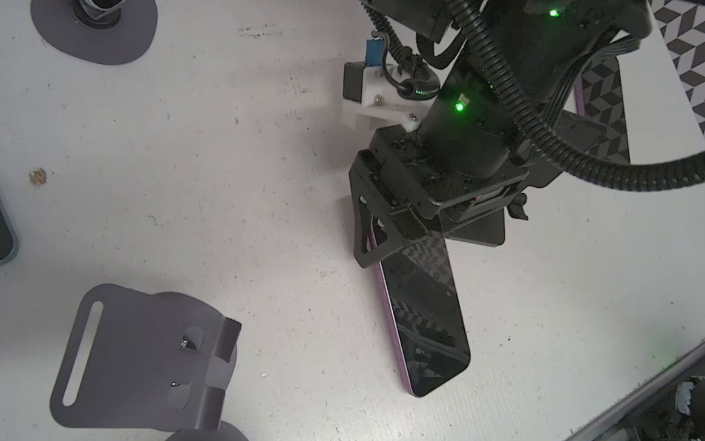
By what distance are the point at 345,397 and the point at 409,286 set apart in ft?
0.320

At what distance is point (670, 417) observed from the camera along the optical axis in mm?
434

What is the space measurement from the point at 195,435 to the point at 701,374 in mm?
534

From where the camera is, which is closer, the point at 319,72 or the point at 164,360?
the point at 164,360

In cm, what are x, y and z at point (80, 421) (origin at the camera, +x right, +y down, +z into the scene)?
(-11.6, 8.1, 16.0)

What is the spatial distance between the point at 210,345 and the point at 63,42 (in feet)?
0.782

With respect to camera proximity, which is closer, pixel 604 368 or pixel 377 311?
pixel 377 311

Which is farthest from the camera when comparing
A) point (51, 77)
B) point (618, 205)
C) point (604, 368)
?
point (618, 205)

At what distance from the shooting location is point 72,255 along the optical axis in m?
0.255

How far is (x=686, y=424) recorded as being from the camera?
0.433 m

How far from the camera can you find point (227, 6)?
354mm

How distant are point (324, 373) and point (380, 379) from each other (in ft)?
0.158

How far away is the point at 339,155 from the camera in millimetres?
363

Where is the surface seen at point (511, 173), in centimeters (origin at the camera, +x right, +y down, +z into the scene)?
(10.0, -2.7, 27.3)

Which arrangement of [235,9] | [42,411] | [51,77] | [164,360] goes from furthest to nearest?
[235,9] > [51,77] > [42,411] > [164,360]

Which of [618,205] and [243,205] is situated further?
[618,205]

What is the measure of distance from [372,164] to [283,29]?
0.174 meters

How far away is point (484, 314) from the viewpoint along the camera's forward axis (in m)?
0.384

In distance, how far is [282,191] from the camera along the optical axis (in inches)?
13.04

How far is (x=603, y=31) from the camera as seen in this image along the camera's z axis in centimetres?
20.3

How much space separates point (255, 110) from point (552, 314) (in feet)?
1.095

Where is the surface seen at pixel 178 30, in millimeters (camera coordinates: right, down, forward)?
(-142, -144, 329)

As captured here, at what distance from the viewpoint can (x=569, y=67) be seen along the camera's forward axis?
21.8 cm
